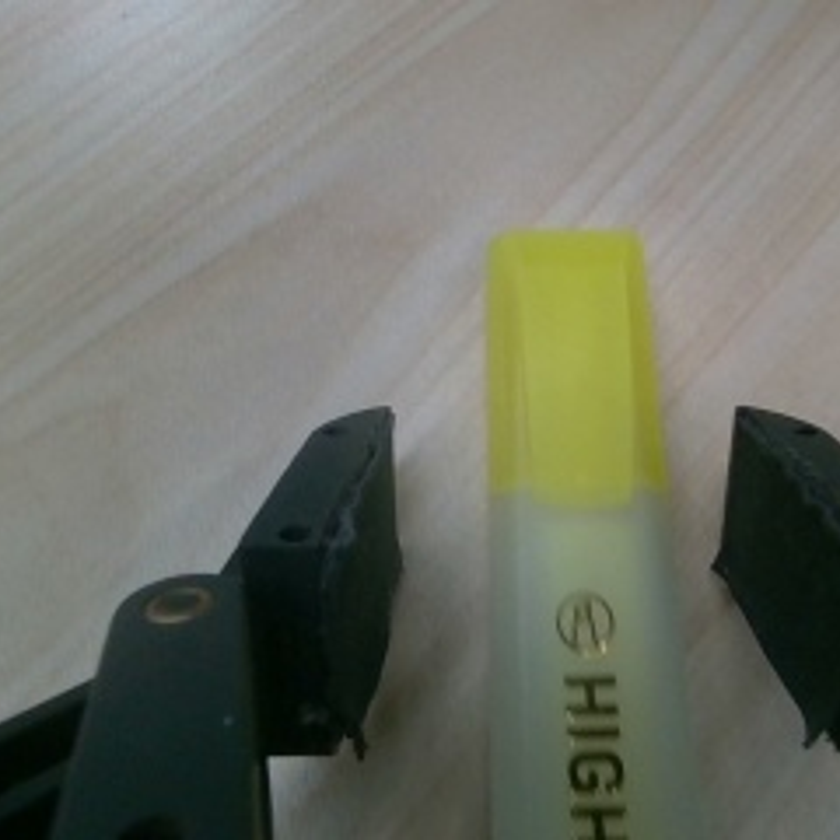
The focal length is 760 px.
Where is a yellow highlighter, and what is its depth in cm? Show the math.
Position in the image: (589, 736)
Opposite edges: (491, 540), (666, 532)
Apparent span = √((666 - 491)² + (540 - 532)²) = 175 px
Actual span ≈ 2.3 cm
Distance = focal length · actual span / apparent span = 760 · 2.3 / 175 = 10.0 cm
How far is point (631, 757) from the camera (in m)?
0.092
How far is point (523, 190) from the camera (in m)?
0.133
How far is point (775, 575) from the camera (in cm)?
8.2
